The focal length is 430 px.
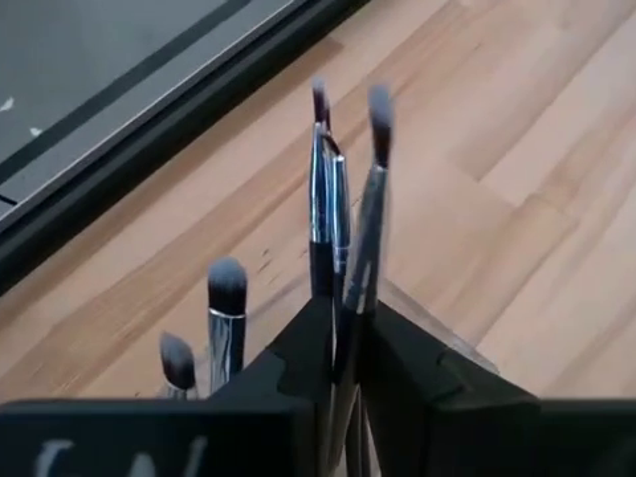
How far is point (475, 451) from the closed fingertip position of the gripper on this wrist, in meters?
0.06

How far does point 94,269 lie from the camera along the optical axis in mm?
209

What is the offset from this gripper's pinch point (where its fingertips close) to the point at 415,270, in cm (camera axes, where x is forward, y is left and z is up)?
(9.4, -3.8, 0.5)

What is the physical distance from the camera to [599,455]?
3.6cm

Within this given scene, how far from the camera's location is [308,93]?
251mm

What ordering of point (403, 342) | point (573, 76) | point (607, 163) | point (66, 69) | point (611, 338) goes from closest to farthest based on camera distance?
point (403, 342) → point (611, 338) → point (607, 163) → point (573, 76) → point (66, 69)

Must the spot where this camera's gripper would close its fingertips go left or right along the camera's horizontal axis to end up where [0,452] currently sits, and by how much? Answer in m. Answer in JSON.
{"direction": "left", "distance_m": 0.033}

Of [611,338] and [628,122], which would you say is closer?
[611,338]

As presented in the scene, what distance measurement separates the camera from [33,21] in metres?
1.55

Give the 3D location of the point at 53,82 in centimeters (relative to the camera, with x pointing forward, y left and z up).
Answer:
(142.5, 89.8, 52.8)

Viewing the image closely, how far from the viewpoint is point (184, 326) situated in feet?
0.64

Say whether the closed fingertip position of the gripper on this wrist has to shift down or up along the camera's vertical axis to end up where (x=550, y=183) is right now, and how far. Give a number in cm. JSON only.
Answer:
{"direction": "up", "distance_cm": 4.8}

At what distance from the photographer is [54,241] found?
0.692 feet

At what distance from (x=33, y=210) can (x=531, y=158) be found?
0.26m

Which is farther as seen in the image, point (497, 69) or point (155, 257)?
point (497, 69)

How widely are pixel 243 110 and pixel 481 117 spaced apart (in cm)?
13.4

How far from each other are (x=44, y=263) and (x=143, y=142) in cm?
7.9

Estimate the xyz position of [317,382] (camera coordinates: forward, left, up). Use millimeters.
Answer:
(65, 0, -22)

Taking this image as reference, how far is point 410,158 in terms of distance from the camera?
23.0 cm

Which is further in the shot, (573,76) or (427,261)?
(573,76)

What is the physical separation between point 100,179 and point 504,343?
20.8 cm

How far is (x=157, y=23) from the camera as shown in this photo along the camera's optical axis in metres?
1.53

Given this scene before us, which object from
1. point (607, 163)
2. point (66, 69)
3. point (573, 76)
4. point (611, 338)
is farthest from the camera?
point (66, 69)

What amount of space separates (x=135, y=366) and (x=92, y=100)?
1.47 meters

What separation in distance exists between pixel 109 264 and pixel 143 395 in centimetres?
6.7

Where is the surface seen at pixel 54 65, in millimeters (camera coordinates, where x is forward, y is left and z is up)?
(1460, 915, 601)

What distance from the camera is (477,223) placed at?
0.21 meters
